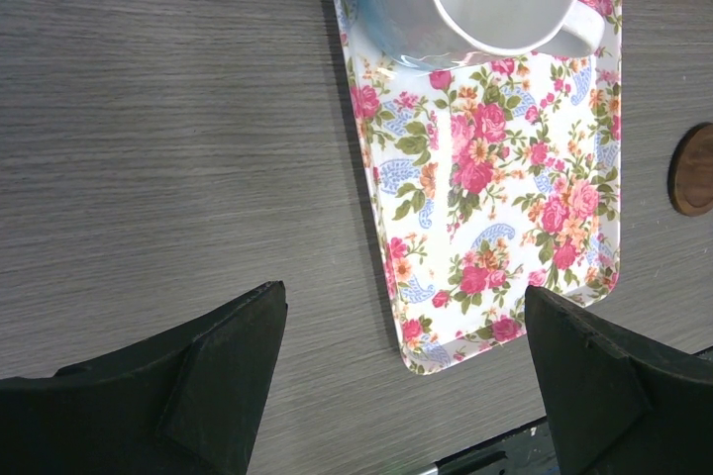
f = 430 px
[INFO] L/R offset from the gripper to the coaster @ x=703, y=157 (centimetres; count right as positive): 28
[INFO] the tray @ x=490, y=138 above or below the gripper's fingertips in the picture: above
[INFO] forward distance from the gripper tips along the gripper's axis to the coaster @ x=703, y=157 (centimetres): 24
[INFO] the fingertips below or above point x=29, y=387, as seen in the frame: above
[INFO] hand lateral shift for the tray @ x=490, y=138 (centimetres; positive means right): 6
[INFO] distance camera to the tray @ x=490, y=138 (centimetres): 30
